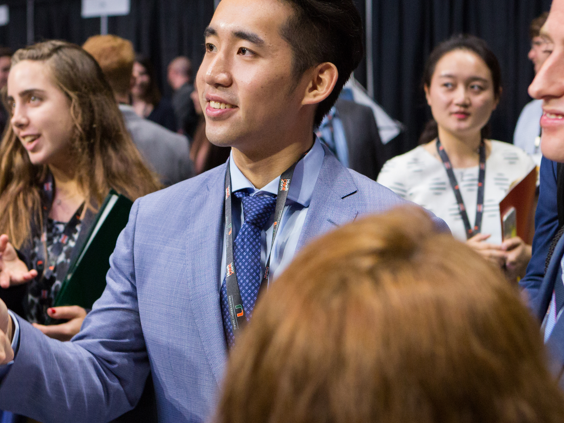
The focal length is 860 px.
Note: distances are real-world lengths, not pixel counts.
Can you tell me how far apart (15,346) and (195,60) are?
6.94 metres

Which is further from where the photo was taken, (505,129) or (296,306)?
(505,129)

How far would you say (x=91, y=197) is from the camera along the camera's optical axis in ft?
8.89

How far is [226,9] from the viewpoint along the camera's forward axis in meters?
1.76

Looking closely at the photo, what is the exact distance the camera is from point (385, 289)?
2.18ft

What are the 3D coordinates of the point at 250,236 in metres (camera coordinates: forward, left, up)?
(1.71, 0.06, -0.05)

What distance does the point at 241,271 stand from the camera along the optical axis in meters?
1.67

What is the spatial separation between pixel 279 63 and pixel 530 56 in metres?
3.31

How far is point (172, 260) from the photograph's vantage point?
5.50 ft

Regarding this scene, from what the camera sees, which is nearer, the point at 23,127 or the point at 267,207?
the point at 267,207

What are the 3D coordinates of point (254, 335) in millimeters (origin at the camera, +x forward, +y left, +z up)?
(693, 22, -98)

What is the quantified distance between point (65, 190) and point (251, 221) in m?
1.25

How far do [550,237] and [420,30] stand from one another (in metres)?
4.77

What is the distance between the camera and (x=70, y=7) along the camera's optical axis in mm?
9251

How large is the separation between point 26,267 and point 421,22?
4.89 metres

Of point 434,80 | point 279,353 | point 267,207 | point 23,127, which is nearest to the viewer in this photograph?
point 279,353

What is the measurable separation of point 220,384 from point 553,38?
762 millimetres

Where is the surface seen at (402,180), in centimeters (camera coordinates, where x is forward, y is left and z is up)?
(369, -51, 13)

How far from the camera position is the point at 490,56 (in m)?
3.87

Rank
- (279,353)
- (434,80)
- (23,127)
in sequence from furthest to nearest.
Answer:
(434,80), (23,127), (279,353)

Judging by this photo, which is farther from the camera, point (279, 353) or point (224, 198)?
point (224, 198)

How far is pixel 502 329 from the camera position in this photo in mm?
682

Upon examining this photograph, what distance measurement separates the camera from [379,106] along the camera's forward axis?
690 cm
